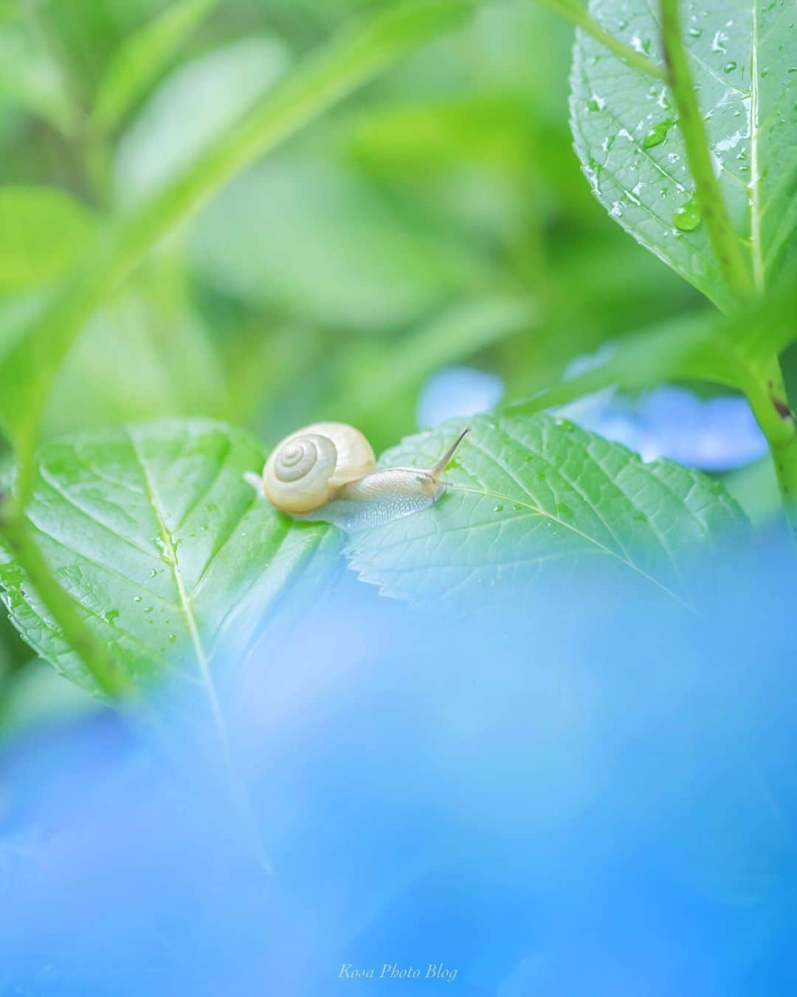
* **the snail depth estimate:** 9.2 inches.
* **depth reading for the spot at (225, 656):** 7.4 inches.
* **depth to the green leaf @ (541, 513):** 7.5 inches.
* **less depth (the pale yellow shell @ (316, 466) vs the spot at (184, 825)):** The spot at (184, 825).
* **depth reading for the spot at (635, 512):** 7.5 inches.
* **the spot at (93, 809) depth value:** 7.1 inches.
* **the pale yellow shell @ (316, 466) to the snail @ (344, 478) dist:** 0.3 inches.
